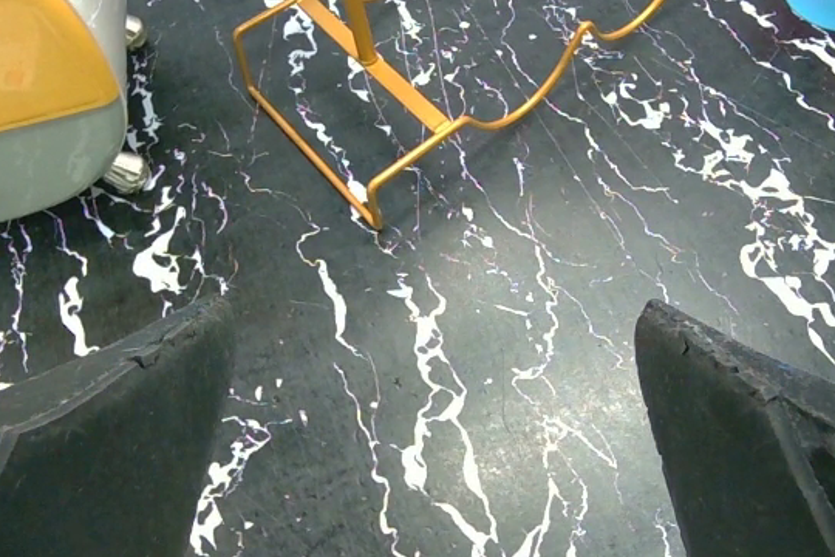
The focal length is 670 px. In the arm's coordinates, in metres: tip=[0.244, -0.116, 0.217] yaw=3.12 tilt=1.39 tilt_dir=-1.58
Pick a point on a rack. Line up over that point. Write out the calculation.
Rack: at (353, 36)
Where the gripper would land: (464, 474)
Offset right in the picture ≈ -0.058 m
Offset up in the picture ≈ 0.226 m
Picture right, in the arm's axes = (cos(yaw), sin(yaw)) = (cos(3.12), sin(3.12)) = (-1.000, 0.022)
Picture up, in the arm's axes = (-sin(yaw), cos(yaw)) = (-0.022, -1.000)
Move = offset right × picture right + offset up × picture up = -0.058 × (-1.000, 0.022) + 0.226 × (-0.022, -1.000) = (0.053, -0.227) m
New position = tip + move = (0.244, -0.116) + (0.053, -0.227) = (0.297, -0.343) m
Distance to move = √(0.053² + (-0.227)²) = 0.233 m
Lined up to begin with (within 0.02 m)? 0.233 ≥ 0.02, so no
